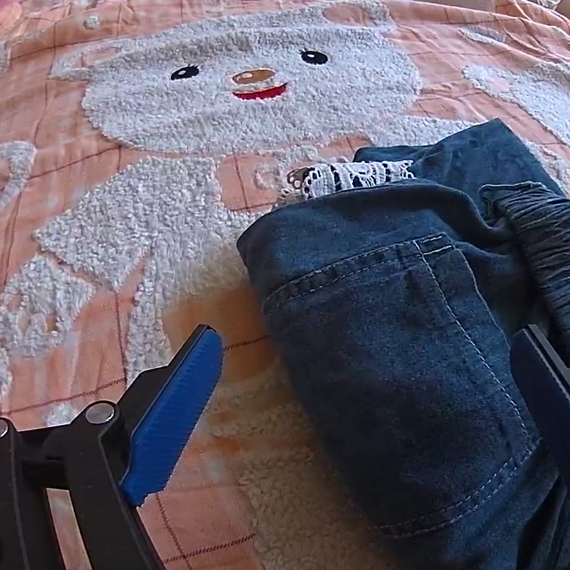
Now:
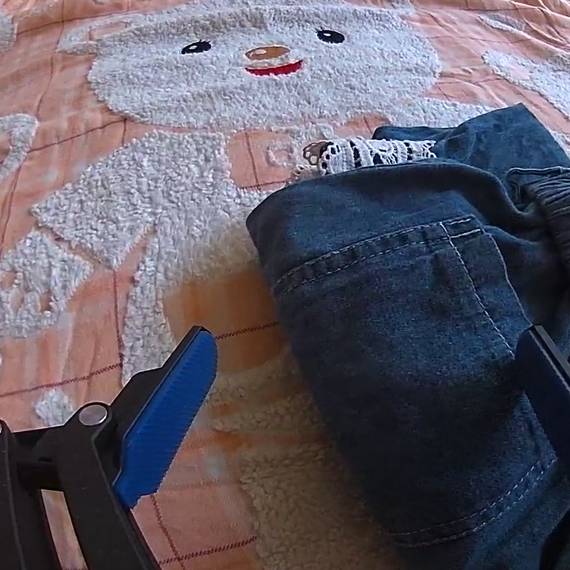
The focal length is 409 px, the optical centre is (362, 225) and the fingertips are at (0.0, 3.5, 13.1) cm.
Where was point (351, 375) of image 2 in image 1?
[334, 382]
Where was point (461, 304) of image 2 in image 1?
[433, 315]
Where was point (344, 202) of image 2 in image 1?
[326, 224]
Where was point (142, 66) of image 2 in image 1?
[134, 93]
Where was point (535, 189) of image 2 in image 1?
[506, 205]
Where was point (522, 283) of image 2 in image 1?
[492, 293]
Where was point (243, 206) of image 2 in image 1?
[234, 228]
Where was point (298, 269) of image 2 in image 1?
[284, 287]
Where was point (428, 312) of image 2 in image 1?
[403, 324]
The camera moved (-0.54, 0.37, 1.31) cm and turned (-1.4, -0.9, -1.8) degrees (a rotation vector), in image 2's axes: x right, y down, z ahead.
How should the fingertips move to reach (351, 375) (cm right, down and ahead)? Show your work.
In image 1: (334, 382)
Lens distortion: too large to triangulate
Estimated depth ≈ 11.8 cm
Right of the camera ≈ -0.3 cm
Down from the camera ≈ 4.5 cm
Offset = (right, down, depth) − fingertips = (-0.3, 4.5, 11.8) − (0.0, 3.5, 13.1) = (-0.3, 1.0, -1.3) cm
Is that point where the fingertips would close? yes
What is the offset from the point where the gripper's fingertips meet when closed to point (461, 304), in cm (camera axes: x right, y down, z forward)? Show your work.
In image 1: (433, 315)
Lens distortion: small
With the camera's turn undone = (433, 315) rotated by (1.4, 0.9, 1.8) degrees = (437, 307)
Parallax in x = 437 − 461 = -24 px
Pixels from centre = 437 − 362 = 75 px
Depth = (focal length × move right − pixels from centre × move ahead) ÷ parallax = (409 × (-0.54) − 75 × 1.31) ÷ (-24) = (-220.86 − 98.25) ÷ (-24) = -319.11 ÷ (-24) = 13.3 cm
Right of the camera ≈ 3.3 cm
Down from the camera ≈ 2.7 cm
Offset = (right, down, depth) − fingertips = (3.3, 2.7, 13.3) − (0.0, 3.5, 13.1) = (3.3, -0.8, 0.2) cm
Is that point where the fingertips would close? maybe
